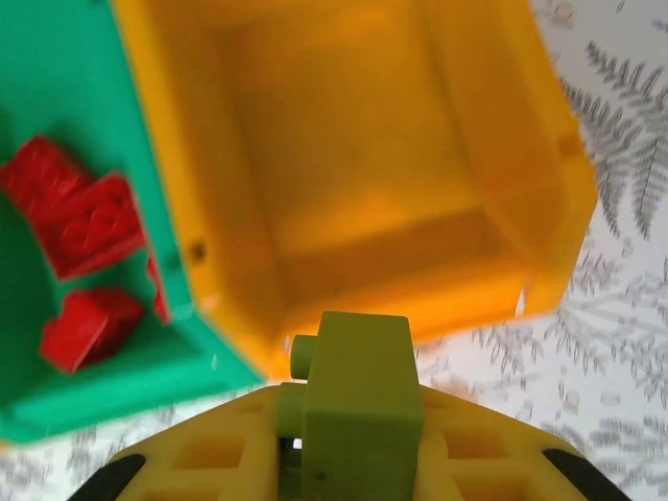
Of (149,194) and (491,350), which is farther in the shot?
(491,350)

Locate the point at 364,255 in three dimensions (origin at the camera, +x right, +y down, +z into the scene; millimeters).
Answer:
(13, 2, 195)

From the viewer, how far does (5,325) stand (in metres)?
0.181

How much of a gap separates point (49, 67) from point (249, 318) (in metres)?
0.184

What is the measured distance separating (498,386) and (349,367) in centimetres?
14.7

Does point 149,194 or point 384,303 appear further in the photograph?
point 384,303

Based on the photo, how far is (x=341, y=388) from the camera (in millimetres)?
67

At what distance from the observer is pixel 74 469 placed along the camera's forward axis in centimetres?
21.5

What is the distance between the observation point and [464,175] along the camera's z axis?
19.0 cm

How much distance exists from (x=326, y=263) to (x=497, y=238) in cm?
7.9

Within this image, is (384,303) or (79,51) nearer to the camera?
(384,303)

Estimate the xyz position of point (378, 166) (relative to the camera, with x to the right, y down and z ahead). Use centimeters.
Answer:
(2.0, -4.0, 19.4)

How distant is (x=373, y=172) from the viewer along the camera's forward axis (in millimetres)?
194

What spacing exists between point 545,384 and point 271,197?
15.7 cm

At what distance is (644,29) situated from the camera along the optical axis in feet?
0.601

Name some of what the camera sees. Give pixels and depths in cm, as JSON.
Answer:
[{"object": "light green brick", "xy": [360, 386], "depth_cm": 6.8}]

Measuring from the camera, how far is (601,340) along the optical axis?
0.610ft

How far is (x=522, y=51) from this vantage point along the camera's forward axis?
0.117 m
